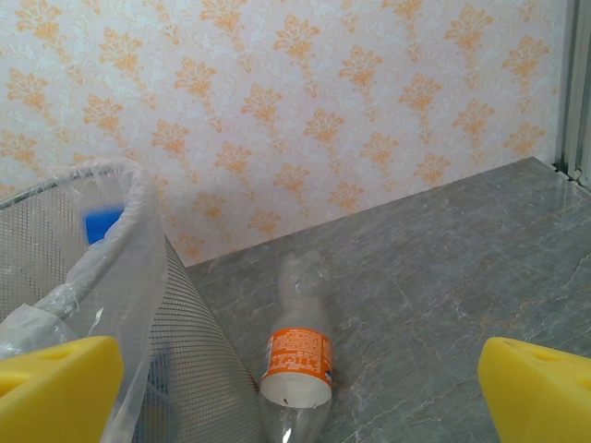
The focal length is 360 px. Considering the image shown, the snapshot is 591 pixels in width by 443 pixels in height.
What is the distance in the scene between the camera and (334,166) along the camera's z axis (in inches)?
22.07

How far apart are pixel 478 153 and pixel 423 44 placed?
0.641ft

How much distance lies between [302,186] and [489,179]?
0.292m

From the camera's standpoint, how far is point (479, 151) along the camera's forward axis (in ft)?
1.833

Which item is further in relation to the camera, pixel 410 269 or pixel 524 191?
pixel 524 191

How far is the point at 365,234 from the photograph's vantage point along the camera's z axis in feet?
1.814

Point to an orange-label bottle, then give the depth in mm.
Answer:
(300, 355), 346 mm

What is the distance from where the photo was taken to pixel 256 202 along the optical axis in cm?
59.0

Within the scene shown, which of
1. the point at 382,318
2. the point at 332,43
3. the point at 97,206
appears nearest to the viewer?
the point at 97,206

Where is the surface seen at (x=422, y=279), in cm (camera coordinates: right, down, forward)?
(15.4, 7.6, 45.1)

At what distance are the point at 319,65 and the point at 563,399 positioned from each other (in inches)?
18.72

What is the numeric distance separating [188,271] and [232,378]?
1.110ft

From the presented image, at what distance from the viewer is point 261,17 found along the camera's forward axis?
44.3 centimetres

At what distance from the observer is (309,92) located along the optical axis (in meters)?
0.497

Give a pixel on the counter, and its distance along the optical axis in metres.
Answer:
(462, 268), 0.444 metres

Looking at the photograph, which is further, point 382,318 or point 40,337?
point 382,318

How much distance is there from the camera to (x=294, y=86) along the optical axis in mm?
492

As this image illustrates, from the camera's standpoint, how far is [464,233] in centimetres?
48.8

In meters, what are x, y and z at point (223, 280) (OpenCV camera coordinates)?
(-0.121, 0.099, 0.581)
